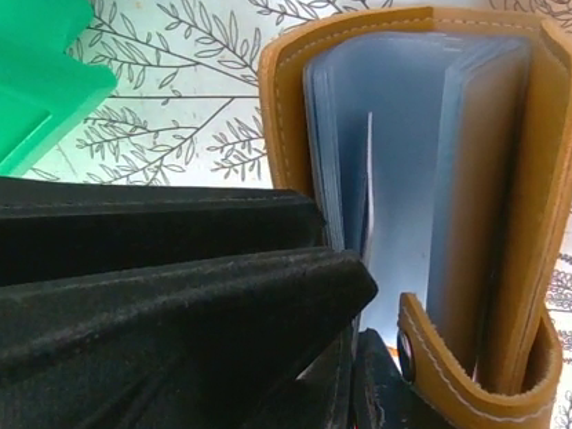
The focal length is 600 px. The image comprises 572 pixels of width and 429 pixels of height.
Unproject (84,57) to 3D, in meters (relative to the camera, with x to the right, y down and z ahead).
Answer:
(-0.061, -0.048, 0.196)

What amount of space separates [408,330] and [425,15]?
81 mm

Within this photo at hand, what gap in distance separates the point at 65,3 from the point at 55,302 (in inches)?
5.02

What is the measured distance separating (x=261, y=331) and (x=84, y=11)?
13.1 cm

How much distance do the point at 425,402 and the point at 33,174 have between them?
17.8 centimetres

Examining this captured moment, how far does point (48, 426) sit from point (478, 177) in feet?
0.253

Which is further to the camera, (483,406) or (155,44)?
(155,44)

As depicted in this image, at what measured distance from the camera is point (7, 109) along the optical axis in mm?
163

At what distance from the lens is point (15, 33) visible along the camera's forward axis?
5.72 inches

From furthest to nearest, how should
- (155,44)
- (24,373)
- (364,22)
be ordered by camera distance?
(155,44) → (364,22) → (24,373)

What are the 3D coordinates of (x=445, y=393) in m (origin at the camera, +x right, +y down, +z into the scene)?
(0.025, 0.028, 0.088)

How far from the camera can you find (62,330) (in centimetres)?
7.4

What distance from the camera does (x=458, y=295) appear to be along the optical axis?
0.110 meters

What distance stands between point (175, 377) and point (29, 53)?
9.5 centimetres

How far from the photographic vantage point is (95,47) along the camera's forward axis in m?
0.193

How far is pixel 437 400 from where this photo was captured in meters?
0.090

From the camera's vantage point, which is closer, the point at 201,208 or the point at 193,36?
the point at 201,208

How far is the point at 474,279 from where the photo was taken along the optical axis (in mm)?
111

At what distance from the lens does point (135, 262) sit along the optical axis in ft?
0.335

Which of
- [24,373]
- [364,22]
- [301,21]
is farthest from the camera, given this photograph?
[301,21]

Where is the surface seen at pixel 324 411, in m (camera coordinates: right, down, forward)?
(0.006, 0.030, 0.089)

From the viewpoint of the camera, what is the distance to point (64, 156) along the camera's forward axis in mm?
215

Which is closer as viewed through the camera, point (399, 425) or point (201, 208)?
point (399, 425)
